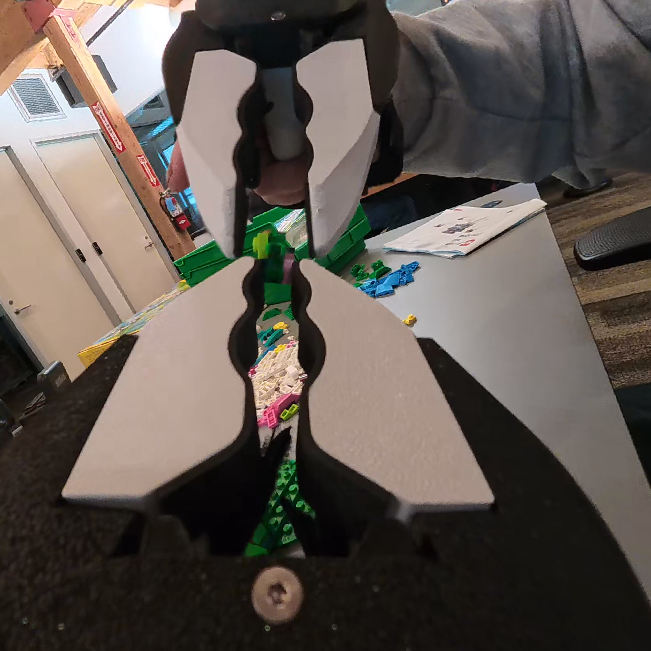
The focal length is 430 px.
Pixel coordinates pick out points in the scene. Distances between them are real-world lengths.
direct distance the point at (x=572, y=109)–the point at (x=408, y=648)	34.8 centimetres
closest between the point at (x=561, y=22) and the point at (x=60, y=152)	the point at (x=561, y=22)
the point at (x=275, y=297) compared to the point at (x=408, y=648), nearer	the point at (x=408, y=648)
the point at (x=31, y=309) z-depth	378.0 centimetres
the point at (x=31, y=309) distance from the point at (x=634, y=57)	462.9 centimetres
the point at (x=275, y=297) distance from the point at (x=561, y=22)	46.5 centimetres
camera depth of the point at (x=572, y=109)	30.4 centimetres
camera depth of the point at (x=634, y=57)	27.2 centimetres
